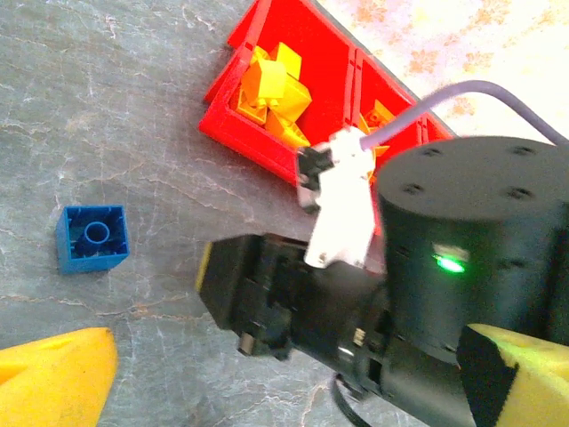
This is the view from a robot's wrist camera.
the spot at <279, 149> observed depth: 315 mm
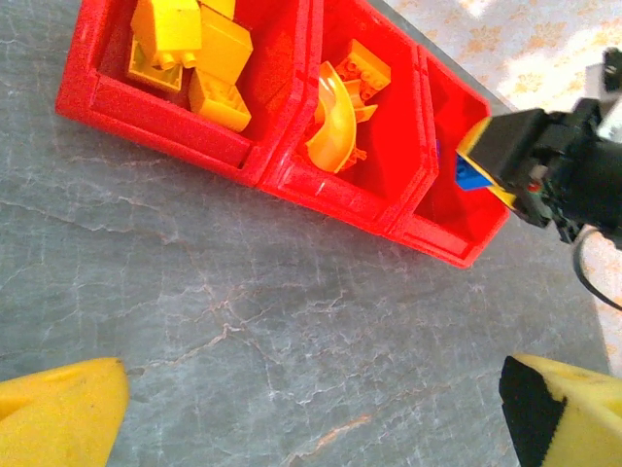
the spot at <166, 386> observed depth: 214 mm
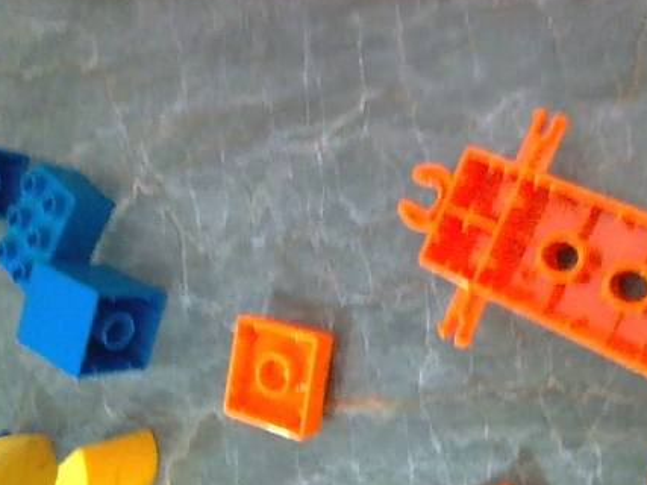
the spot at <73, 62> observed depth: 273 mm
